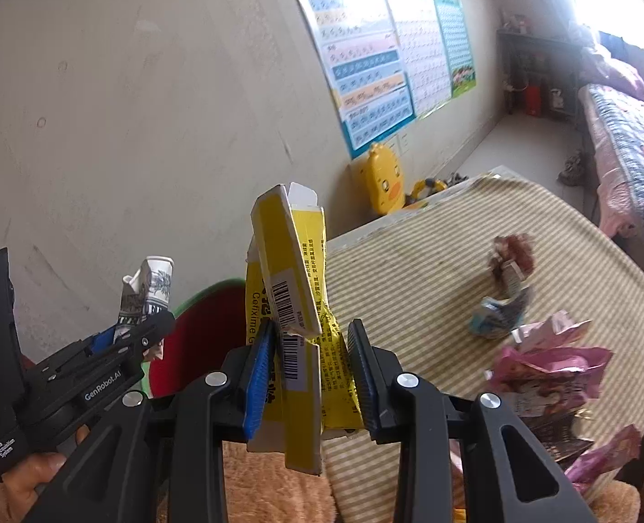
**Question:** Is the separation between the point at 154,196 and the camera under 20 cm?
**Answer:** no

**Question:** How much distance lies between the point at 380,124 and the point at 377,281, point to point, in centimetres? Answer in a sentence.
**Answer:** The direct distance between the point at 380,124 and the point at 377,281 works out to 65.8 cm.

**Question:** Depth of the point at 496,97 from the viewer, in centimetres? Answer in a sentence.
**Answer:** Seen from the camera, the point at 496,97 lies at a depth of 149.5 cm.

